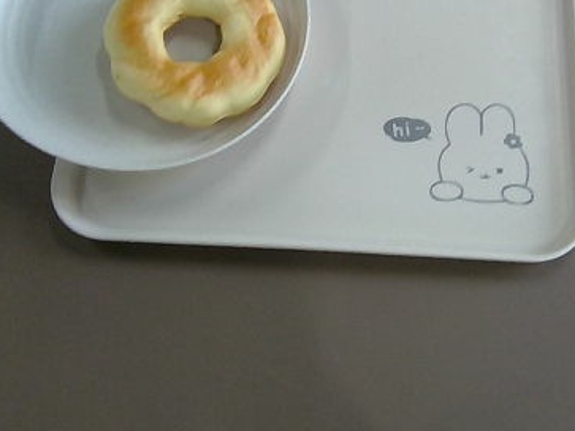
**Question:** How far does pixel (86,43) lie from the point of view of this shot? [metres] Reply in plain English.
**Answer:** Pixel (86,43) is at a depth of 0.453 metres.

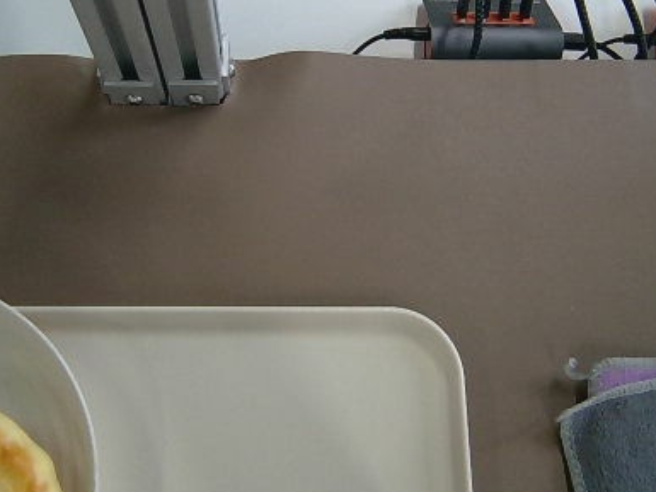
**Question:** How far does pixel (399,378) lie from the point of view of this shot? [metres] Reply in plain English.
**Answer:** Pixel (399,378) is at a depth of 0.392 metres.

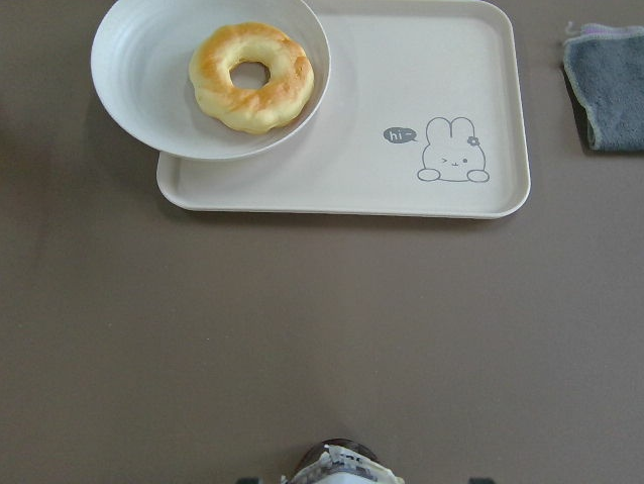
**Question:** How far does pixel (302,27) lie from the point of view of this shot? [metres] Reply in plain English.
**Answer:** Pixel (302,27) is at a depth of 0.425 metres.

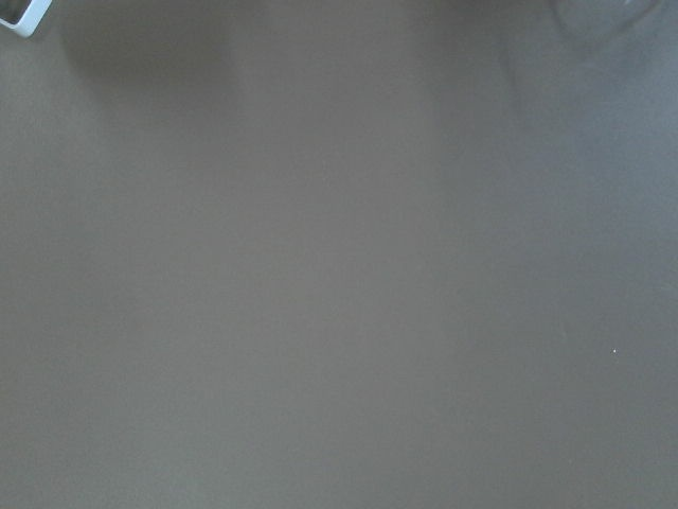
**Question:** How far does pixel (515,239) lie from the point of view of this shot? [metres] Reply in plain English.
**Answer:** Pixel (515,239) is at a depth of 0.324 metres.

